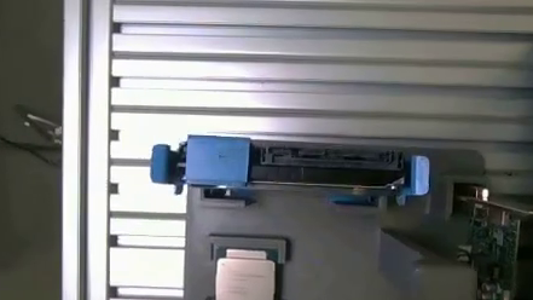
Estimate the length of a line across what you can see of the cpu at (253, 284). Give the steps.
Actual span: about 4.2 cm
Edges: (215, 284), (274, 284)
Span in pixels = 274 - 215 = 59 px
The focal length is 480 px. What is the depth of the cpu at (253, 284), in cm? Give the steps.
Distance from the camera = focal length * actual span / span in pixels = 480 * 4.2 / 59 = 34.2 cm
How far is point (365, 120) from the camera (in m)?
0.354
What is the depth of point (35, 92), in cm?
116.1
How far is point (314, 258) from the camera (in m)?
0.351
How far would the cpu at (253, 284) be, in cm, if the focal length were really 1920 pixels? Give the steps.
Distance from the camera = focal length * actual span / span in pixels = 1920 * 4.2 / 59 = 136.7 cm
